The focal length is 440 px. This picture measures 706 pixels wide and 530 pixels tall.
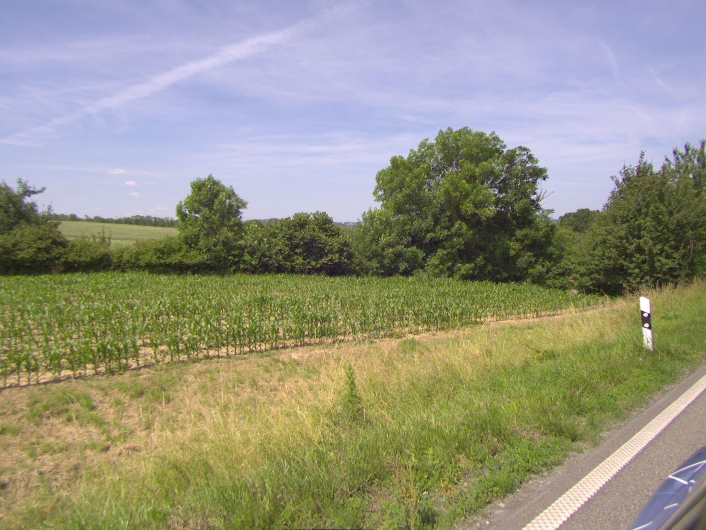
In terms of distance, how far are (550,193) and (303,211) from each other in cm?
1911

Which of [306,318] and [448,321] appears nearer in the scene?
[306,318]

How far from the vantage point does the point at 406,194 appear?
119 ft

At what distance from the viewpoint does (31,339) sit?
9186mm

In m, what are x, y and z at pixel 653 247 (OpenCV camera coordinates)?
(16.73, -0.96, 25.34)

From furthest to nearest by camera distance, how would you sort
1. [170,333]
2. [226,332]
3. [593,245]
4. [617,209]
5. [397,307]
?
[593,245], [617,209], [397,307], [226,332], [170,333]

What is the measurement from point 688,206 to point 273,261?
23.5m

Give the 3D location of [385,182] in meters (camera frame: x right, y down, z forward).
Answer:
(2.43, -5.92, 32.77)

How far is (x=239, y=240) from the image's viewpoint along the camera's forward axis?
29.0 meters

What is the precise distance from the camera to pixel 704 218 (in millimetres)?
25761

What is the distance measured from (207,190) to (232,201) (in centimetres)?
167

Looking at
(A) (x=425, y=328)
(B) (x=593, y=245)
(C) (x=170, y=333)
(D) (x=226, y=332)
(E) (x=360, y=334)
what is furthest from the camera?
(B) (x=593, y=245)

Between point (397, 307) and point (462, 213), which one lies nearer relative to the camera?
point (397, 307)

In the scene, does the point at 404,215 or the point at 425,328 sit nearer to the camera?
the point at 425,328

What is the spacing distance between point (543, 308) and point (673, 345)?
11679 mm

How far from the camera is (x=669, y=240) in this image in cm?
2619

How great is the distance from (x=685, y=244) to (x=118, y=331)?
96.3ft

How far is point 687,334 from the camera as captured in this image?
27.4 feet

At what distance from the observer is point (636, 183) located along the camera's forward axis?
3112 cm

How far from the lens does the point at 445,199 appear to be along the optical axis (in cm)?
3206

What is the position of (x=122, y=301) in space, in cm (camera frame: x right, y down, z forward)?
(-712, 108, 1322)

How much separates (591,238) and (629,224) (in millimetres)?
6427

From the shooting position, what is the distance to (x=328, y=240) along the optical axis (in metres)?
29.0
